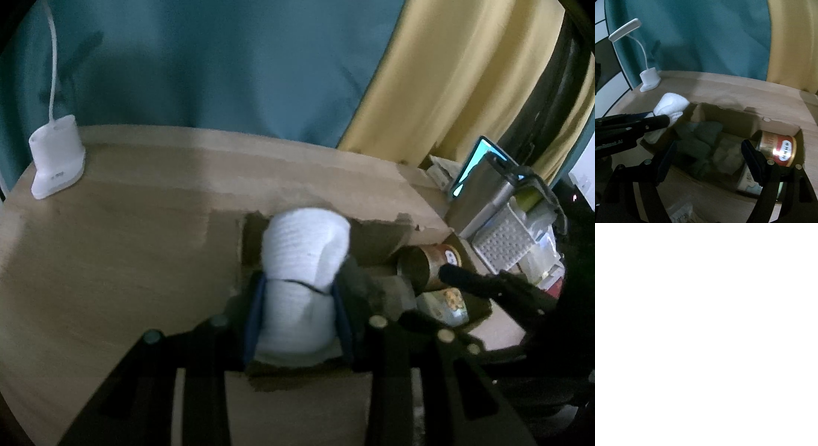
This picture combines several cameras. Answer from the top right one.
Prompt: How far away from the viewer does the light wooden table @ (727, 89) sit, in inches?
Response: about 13.5 inches

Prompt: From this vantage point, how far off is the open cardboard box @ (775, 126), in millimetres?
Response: about 146 millimetres

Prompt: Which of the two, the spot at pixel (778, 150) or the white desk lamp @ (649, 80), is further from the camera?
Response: the white desk lamp @ (649, 80)

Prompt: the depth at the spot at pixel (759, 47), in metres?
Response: about 0.268 metres

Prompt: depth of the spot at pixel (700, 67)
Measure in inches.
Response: about 17.8 inches

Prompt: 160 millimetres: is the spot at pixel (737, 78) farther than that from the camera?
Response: yes

